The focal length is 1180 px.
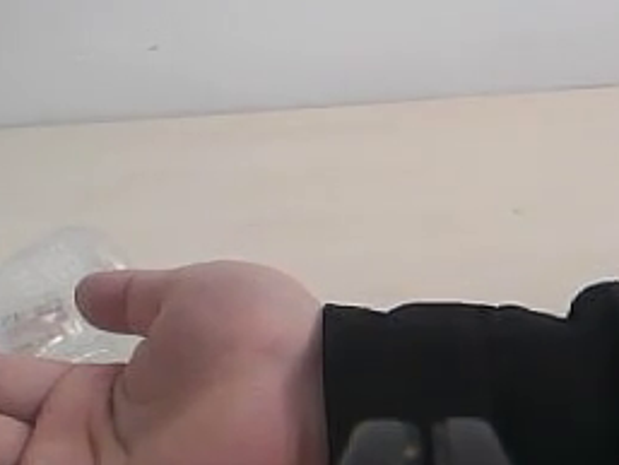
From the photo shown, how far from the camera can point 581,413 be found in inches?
9.50

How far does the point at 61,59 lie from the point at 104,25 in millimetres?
29

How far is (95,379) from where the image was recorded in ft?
0.95

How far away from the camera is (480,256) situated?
1.604 ft

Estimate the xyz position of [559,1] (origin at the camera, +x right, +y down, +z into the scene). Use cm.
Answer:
(12.9, -11.9, 60.0)

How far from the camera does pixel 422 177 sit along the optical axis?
1.806 feet

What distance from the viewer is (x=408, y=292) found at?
0.47 metres

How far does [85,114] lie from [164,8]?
0.07 m

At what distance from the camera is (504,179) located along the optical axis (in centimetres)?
54.4

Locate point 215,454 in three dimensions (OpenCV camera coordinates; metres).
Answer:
(-0.019, 0.046, 0.255)

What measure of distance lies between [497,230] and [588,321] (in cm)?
25.1

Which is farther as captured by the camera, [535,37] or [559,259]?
[535,37]

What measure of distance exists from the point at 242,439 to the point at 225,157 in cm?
33.5

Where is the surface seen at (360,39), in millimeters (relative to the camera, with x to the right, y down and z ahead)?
(26, -99, 606)

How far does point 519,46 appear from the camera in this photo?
615mm

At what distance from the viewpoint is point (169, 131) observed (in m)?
0.61

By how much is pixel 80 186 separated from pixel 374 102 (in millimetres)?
159

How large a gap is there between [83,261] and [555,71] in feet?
0.90

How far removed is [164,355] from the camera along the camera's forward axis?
0.27 meters
